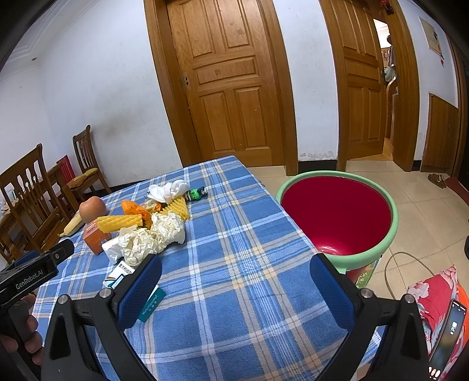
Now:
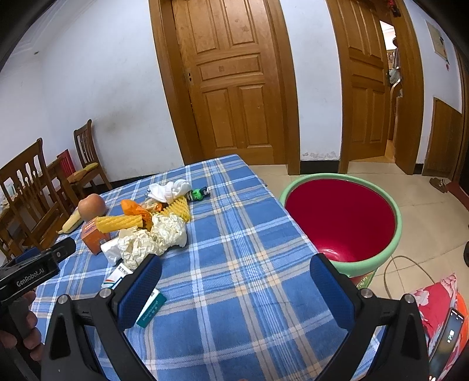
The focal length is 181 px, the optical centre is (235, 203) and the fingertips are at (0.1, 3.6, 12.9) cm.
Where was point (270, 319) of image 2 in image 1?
[267, 310]
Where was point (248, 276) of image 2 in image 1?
[245, 269]
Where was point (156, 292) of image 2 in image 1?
[156, 286]
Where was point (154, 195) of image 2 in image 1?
[153, 196]
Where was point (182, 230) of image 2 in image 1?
[180, 227]
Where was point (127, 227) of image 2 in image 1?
[128, 226]
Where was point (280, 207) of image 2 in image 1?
[276, 204]
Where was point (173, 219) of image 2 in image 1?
[171, 217]
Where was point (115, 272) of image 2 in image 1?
[115, 269]
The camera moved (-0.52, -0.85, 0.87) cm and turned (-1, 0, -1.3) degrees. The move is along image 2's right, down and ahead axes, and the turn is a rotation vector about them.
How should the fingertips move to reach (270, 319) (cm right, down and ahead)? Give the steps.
Same point in image 1: (267, 310)
Lens distortion: too large to triangulate
Depth by eye ≈ 14.8 cm
Right of the camera ≈ 3.5 cm
Down from the camera ≈ 11.3 cm
Offset = (right, down, depth) − fingertips = (3.5, 11.3, 14.8) − (0.1, 3.6, 12.9) = (3.4, 7.7, 1.9) cm
Between the fingers? no
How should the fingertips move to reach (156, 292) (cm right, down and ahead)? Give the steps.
Same point in image 1: (156, 286)
Lens distortion: too large to triangulate
Depth by eye ≈ 16.8 cm
Right of the camera ≈ -8.6 cm
Down from the camera ≈ 9.7 cm
Offset = (right, down, depth) − fingertips = (-8.6, 9.7, 16.8) − (0.1, 3.6, 12.9) = (-8.7, 6.1, 3.9) cm
Between the fingers? no
